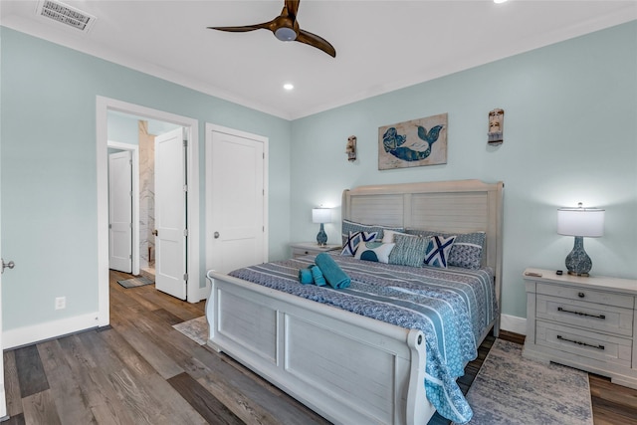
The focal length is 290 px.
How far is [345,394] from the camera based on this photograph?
1628 millimetres

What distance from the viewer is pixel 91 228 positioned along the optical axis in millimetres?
2830

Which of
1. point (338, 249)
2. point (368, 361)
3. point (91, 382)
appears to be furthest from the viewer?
point (338, 249)

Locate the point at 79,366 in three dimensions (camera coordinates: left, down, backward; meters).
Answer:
(1.80, 1.16, -2.21)

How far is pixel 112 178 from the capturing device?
5.38 metres

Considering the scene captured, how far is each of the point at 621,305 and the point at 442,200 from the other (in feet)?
5.25

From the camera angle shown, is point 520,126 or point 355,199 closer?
point 520,126

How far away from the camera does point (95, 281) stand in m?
2.86

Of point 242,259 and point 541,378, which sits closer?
point 541,378

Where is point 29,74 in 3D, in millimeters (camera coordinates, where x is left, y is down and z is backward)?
(2473, -1183, -2502)

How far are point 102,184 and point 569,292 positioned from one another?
4184 mm

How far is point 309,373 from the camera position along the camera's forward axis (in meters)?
1.80

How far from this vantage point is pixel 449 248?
109 inches

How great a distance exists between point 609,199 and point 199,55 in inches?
156

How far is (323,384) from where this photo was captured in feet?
5.66

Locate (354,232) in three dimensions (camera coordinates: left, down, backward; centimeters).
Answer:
(-45, 25, -362)

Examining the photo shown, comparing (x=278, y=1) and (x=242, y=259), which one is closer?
(x=278, y=1)

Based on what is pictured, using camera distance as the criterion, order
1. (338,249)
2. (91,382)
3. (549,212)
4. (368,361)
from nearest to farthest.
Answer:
(368,361) → (91,382) → (549,212) → (338,249)

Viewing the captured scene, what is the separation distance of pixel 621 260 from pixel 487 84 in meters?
1.95

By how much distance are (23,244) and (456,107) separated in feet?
14.1

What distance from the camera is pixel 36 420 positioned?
5.45ft

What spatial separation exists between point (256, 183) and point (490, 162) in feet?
9.95

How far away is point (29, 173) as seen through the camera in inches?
98.3
